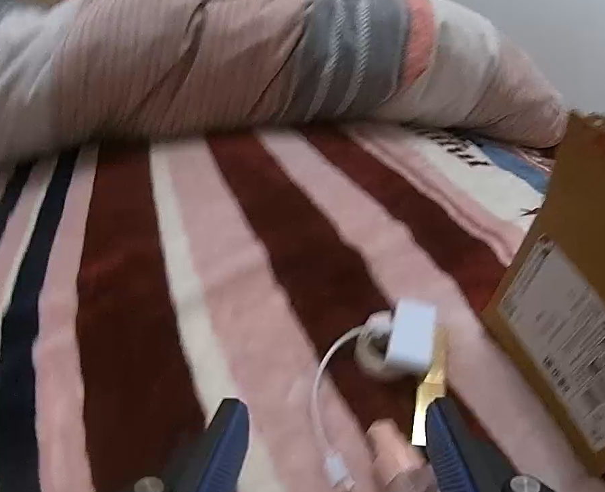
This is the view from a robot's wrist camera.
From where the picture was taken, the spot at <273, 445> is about 0.205 m away.
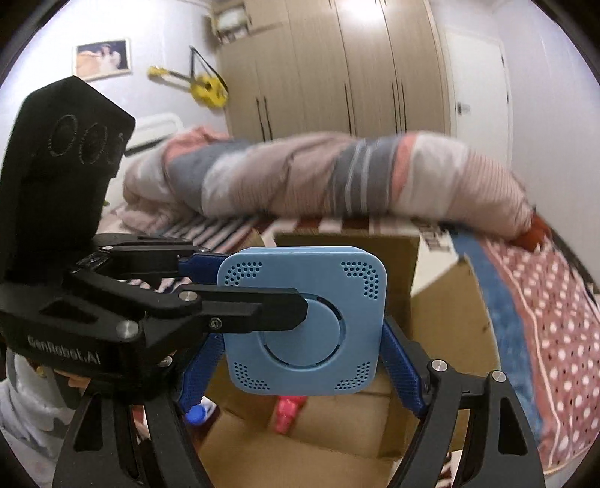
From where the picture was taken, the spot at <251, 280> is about 0.102 m away.
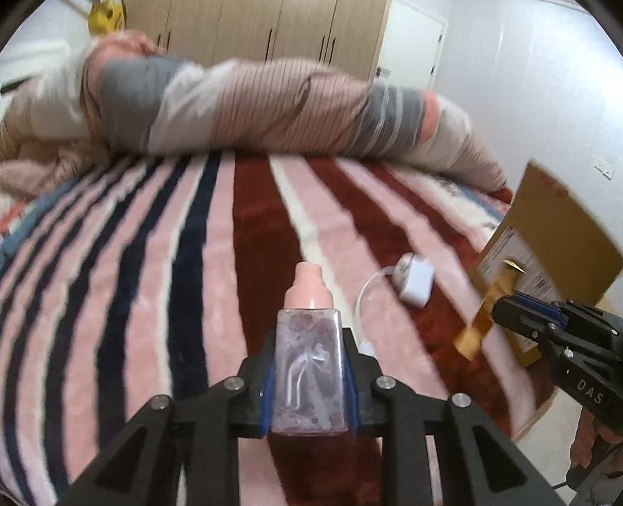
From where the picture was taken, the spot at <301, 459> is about 0.122 m away.
